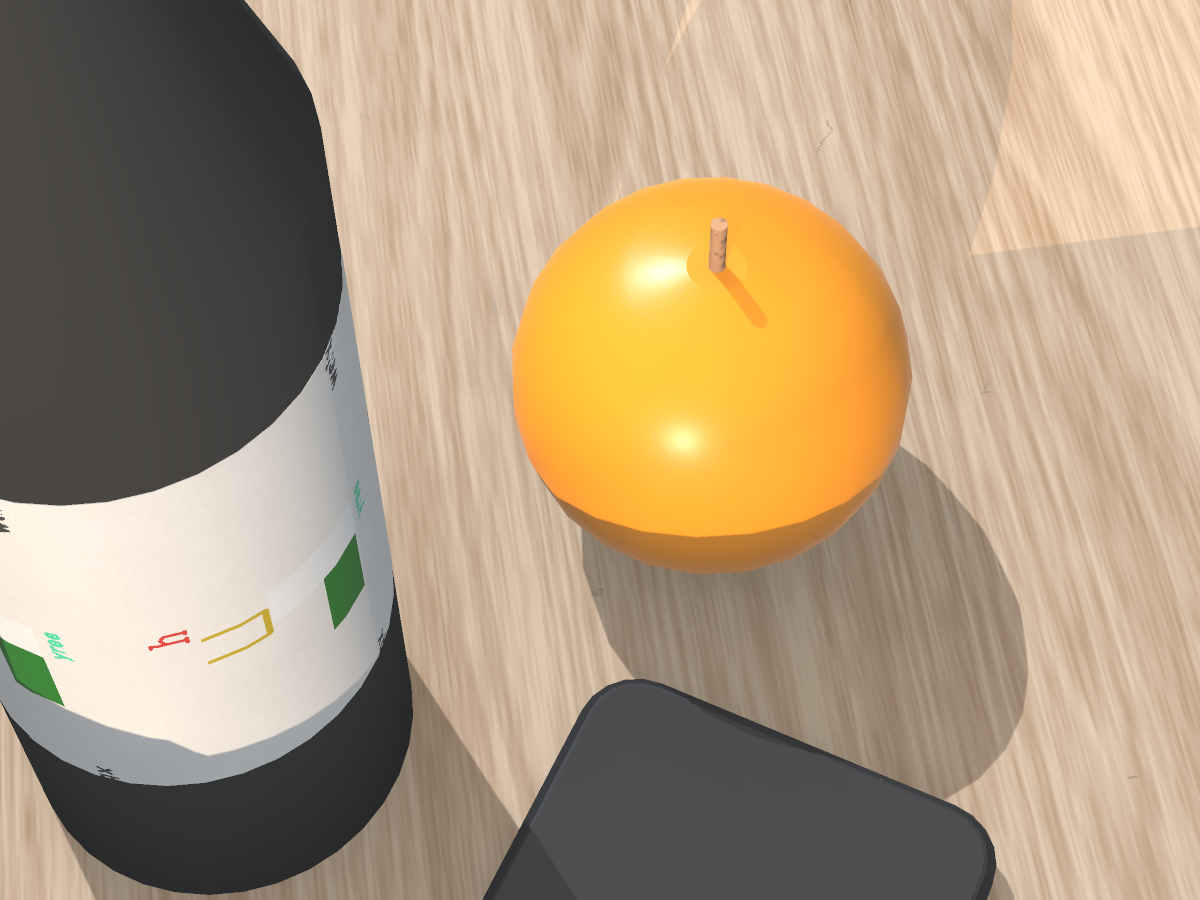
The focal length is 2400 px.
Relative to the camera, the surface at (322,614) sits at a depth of 315mm.
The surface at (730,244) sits 359mm from the camera.
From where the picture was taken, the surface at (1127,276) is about 428mm away.
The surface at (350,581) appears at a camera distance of 319mm.
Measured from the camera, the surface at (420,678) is 386mm away.
